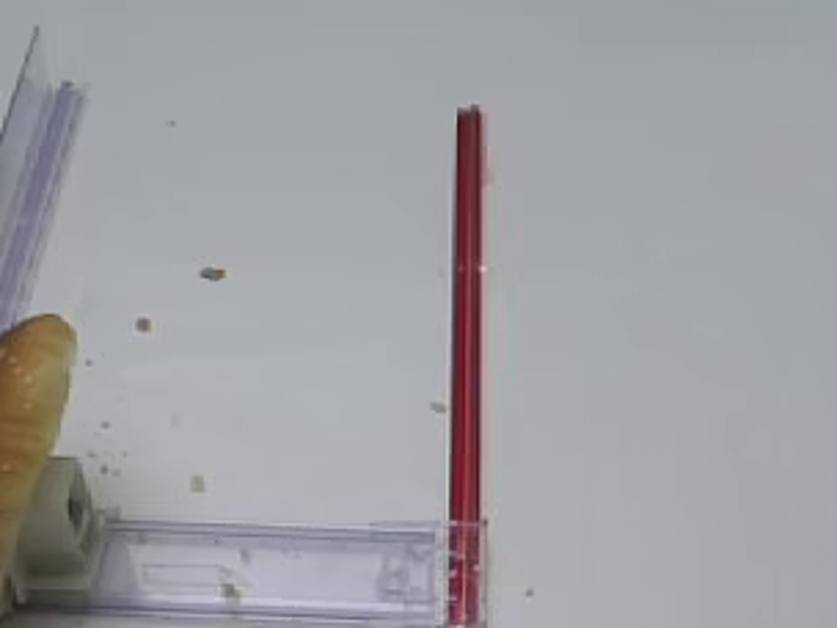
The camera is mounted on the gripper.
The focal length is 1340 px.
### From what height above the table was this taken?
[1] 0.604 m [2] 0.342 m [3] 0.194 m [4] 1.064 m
2

